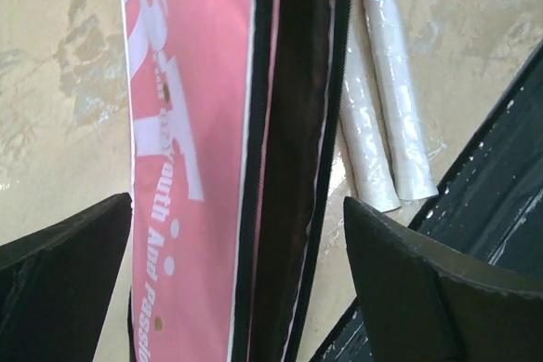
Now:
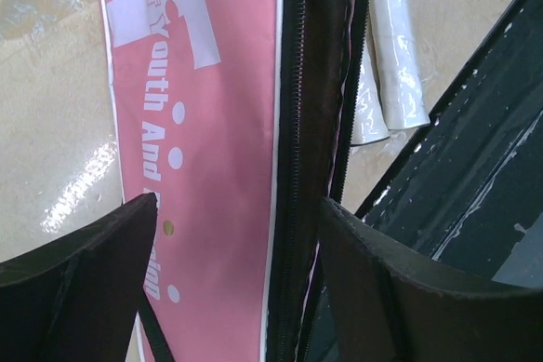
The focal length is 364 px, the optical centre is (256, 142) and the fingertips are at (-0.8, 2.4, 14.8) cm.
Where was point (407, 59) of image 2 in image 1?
[414, 138]
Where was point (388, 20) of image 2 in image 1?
[395, 105]
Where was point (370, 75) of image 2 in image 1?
[381, 153]
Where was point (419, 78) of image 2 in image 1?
[427, 154]
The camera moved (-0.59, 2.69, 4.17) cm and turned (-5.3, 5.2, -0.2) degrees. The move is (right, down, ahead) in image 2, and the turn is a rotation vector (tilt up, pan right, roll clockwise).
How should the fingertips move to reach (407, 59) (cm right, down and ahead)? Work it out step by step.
Same point in image 1: (414, 138)
Lens distortion: small
Corrected for the turn = (414, 138) rotated by (5.3, -5.2, 0.2) degrees = (377, 105)
Parallax in y = 105 - 59 = 46 px
Pixels from centre = 105 - 142 = -37 px
Depth = (focal length * move down - pixels from centre * move ahead) / parallax = (364 * 2.69 - (-37) * 4.17) / 46 = (979.16 - (-154.29)) / 46 = 1133.45 / 46 = 24.6 cm
Right of the camera = (x - centre x) * depth / focal length = (407 - 256) * 24.6 / 364 = 10.2 cm
Down from the camera = (y - centre y) * depth / focal length = (59 - 142) * 24.6 / 364 = -5.6 cm
From the fingertips = (right, down, depth) - fingertips = (10.2, -5.6, 24.6) - (-0.8, 2.4, 14.8) = (11.0, -8.0, 9.8) cm
Between the fingers? no
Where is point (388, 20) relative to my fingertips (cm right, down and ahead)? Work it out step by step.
Same point in image 1: (395, 105)
Lens distortion: small
Corrected for the turn = (395, 105) rotated by (5.3, -5.2, 0.2) degrees = (360, 73)
Parallax in y = 73 - 20 = 53 px
Pixels from centre = 73 - 142 = -69 px
Depth = (focal length * move down - pixels from centre * move ahead) / parallax = (364 * 2.69 - (-69) * 4.17) / 53 = (979.16 - (-287.73)) / 53 = 1266.89 / 53 = 23.9 cm
Right of the camera ~ 8.8 cm
Down from the camera ~ -8.2 cm
From the fingertips = (right, down, depth) - fingertips = (8.8, -8.2, 23.9) - (-0.8, 2.4, 14.8) = (9.6, -10.6, 9.1) cm
Between the fingers? no
